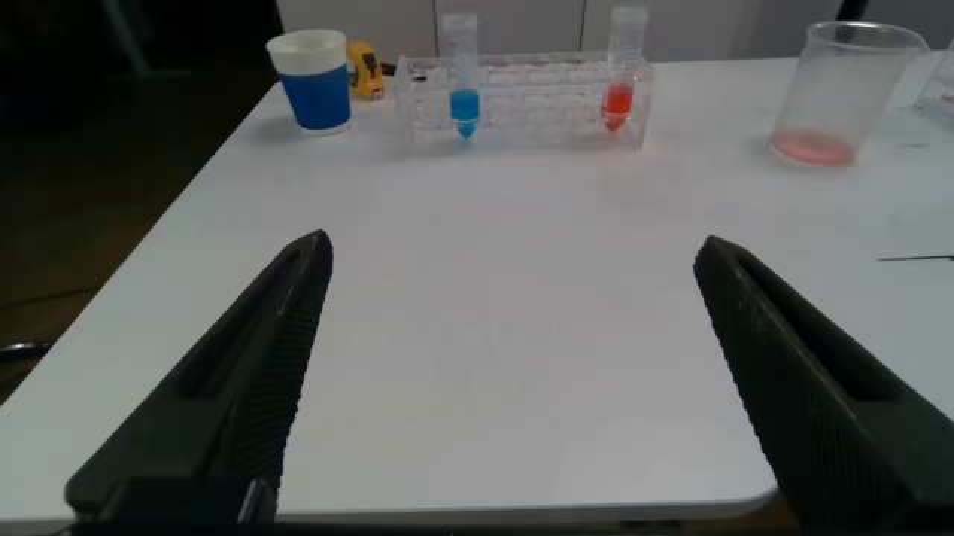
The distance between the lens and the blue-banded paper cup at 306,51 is 45.5 cm.
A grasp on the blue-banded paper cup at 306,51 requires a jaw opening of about 6.2 cm.
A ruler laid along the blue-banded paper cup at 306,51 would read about 10.7 cm.
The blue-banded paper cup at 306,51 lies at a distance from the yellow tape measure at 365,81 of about 13.1 cm.
